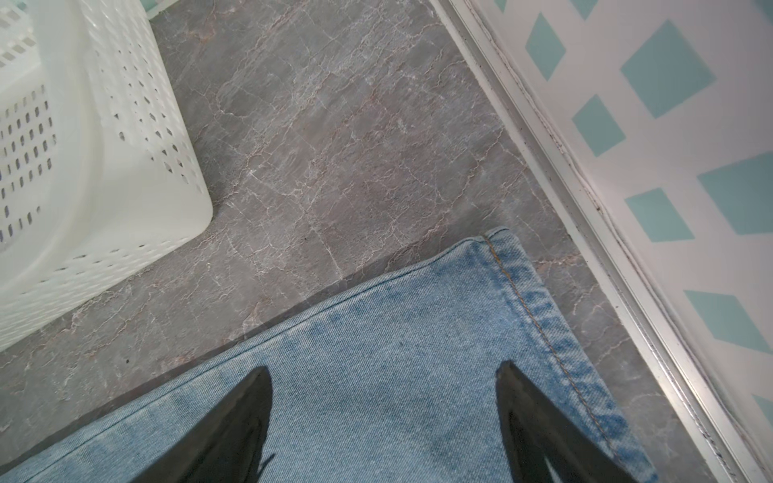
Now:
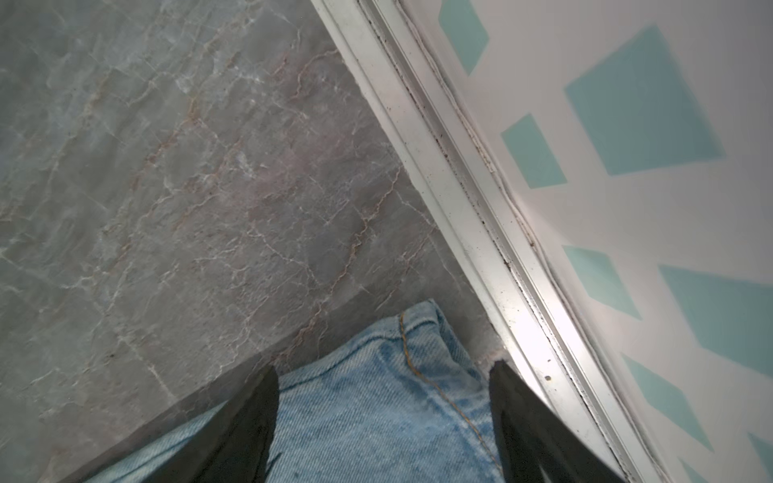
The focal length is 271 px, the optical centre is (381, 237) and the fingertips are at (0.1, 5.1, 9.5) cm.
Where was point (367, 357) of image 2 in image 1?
[462, 252]
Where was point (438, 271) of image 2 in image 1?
[529, 196]
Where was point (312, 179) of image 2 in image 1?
[443, 134]
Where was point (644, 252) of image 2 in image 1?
[685, 172]
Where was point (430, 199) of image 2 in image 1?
[524, 148]
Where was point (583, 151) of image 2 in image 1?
[635, 110]
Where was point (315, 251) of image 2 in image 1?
[442, 179]
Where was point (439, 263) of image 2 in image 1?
[529, 191]
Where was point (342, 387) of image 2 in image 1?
[443, 273]
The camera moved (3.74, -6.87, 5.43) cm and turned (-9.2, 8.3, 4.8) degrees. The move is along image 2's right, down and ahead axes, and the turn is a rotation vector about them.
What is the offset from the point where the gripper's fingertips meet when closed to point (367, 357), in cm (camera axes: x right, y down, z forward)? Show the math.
Same point in image 1: (462, 252)
Lens distortion: small
With the camera's turn undone = (462, 252) rotated by (9.2, -8.3, -4.8) degrees = (420, 204)
Shift in y = 204 - 357 = -153 px
Pixels from centre = 204 - 237 = -33 px
Depth = (focal length * move down - pixels from centre * move ahead) / shift = (271 * (-6.87) - (-33) * 5.43) / (-153) = (-1861.77 - (-179.19)) / (-153) = -1682.58 / (-153) = 11.0 cm
Right of the camera ~ -0.6 cm
Down from the camera ~ 4.6 cm
From the fingertips = (right, down, depth) - fingertips = (-0.6, 4.6, 11.0) - (0.1, 5.1, 9.5) = (-0.7, -0.5, 1.5) cm
Between the fingers? no
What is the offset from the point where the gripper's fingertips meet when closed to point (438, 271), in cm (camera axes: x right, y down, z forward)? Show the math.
Same point in image 1: (529, 196)
Lens distortion: small
With the camera's turn undone = (529, 196) rotated by (9.2, -8.3, -4.8) degrees = (481, 144)
Shift in y = 144 - 271 = -127 px
Pixels from centre = 144 - 237 = -93 px
Depth = (focal length * move down - pixels from centre * move ahead) / shift = (271 * (-6.87) - (-93) * 5.43) / (-127) = (-1861.77 - (-504.99)) / (-127) = -1356.78 / (-127) = 10.7 cm
Right of the camera = (x - centre x) * depth / focal length = (438 - 381) * 10.7 / 271 = 2.3 cm
Down from the camera = (y - centre y) * depth / focal length = (271 - 237) * 10.7 / 271 = 1.3 cm
From the fingertips = (right, down, depth) - fingertips = (2.3, 1.3, 10.7) - (0.1, 5.1, 9.5) = (2.2, -3.8, 1.2) cm
Between the fingers? no
